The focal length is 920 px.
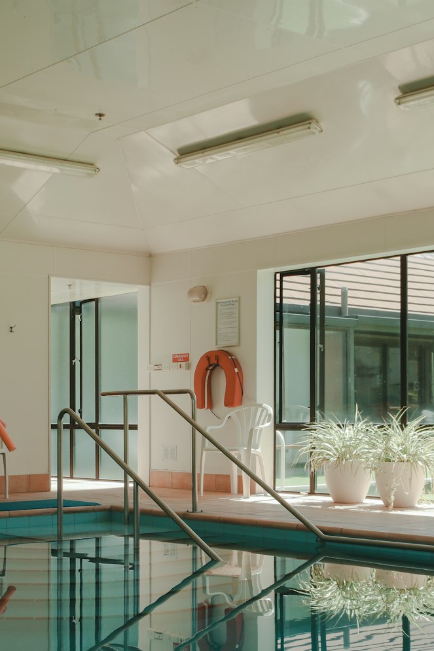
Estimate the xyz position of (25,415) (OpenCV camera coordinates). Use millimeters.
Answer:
(-1800, 851, 8585)

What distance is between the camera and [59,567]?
17.5 ft

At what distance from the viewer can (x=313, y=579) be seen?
4978 mm

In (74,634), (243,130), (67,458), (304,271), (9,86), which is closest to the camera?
(74,634)

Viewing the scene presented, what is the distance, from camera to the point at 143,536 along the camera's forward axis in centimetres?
679

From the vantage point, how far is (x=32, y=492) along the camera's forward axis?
842cm

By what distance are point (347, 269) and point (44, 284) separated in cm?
288

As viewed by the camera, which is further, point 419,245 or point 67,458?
point 67,458

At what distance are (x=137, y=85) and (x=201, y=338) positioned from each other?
3554mm

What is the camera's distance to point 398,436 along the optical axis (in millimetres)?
7151

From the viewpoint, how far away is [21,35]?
5.07m

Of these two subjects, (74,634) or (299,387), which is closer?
(74,634)

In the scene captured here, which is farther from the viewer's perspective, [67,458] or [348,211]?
[67,458]

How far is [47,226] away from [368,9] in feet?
14.6

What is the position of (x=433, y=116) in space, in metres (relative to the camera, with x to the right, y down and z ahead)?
(1.47, -1.42, 6.32)

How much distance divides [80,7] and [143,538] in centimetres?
376

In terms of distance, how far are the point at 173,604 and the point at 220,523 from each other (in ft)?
7.21

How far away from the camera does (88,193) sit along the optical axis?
8.33 m

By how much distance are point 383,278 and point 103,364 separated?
4217 mm

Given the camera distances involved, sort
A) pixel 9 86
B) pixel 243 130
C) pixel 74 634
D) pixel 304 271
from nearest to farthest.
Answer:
pixel 74 634 → pixel 9 86 → pixel 243 130 → pixel 304 271

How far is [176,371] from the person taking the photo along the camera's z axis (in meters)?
9.31

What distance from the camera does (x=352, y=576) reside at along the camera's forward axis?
5038 mm

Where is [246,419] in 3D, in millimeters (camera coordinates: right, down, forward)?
(271, 870, 8463)
